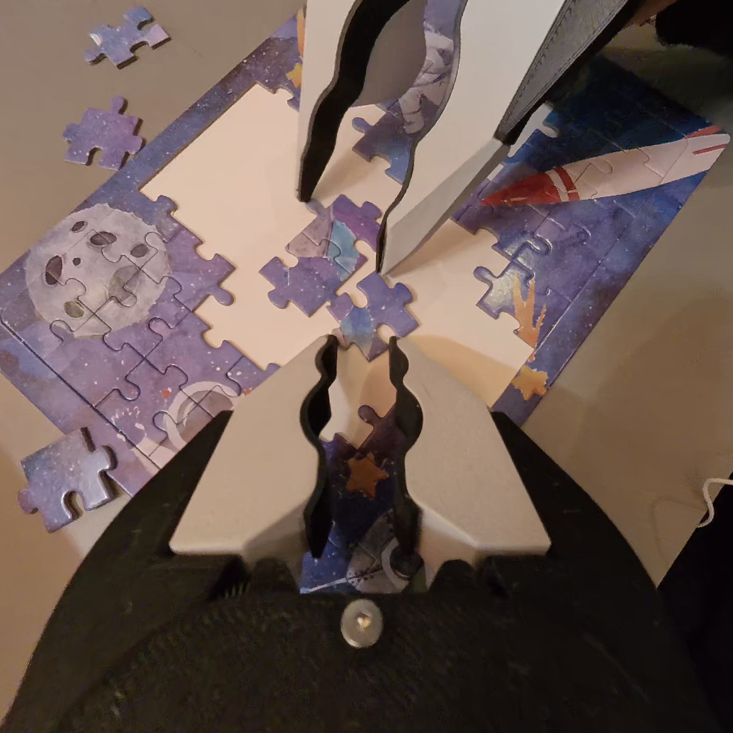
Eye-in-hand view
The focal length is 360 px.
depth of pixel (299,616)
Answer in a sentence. The estimated depth of pixel (299,616) from the camera is 0.050 meters.
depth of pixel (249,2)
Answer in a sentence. The estimated depth of pixel (249,2) from the camera is 0.201 meters.
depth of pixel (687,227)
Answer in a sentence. The estimated depth of pixel (687,227) from the camera is 0.169 meters.
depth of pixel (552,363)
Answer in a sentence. The estimated depth of pixel (552,363) from the camera is 0.154 meters.
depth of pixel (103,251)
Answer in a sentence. The estimated depth of pixel (103,251) from the camera is 0.165 meters.
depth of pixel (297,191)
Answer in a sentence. The estimated depth of pixel (297,191) from the camera is 0.164 meters.
